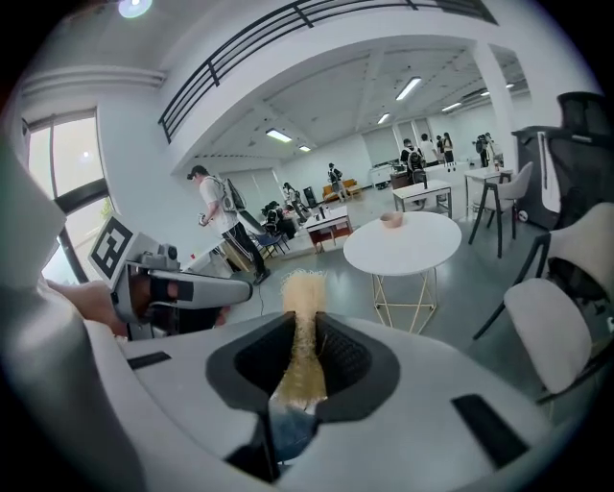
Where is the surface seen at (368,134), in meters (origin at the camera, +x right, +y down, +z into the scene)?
(2.540, -4.582, 5.007)

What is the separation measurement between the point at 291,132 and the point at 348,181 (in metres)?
3.289

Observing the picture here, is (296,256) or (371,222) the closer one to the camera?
(371,222)

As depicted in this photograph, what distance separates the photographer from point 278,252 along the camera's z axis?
3571 mm

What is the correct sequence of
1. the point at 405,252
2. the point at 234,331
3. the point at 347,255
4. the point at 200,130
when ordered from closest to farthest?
the point at 234,331
the point at 405,252
the point at 347,255
the point at 200,130

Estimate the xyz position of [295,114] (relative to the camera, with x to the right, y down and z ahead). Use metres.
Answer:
(-0.319, -3.001, 2.741)

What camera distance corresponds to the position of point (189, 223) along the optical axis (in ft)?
7.831

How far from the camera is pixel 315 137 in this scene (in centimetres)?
493.5

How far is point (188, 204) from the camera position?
2390 millimetres

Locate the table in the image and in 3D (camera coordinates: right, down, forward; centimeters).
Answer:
[409, 246], at (37.2, 1.4, 47.4)

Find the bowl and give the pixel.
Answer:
(390,219)

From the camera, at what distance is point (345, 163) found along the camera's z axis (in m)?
5.689

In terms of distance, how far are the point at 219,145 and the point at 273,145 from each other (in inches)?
85.88

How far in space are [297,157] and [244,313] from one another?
20.818ft

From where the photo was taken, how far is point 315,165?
593.3cm

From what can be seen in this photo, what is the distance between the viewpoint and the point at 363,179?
5863 millimetres

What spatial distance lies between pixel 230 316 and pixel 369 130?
7.504m

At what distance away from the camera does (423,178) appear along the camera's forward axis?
1.378 m

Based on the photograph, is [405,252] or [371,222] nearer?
[405,252]
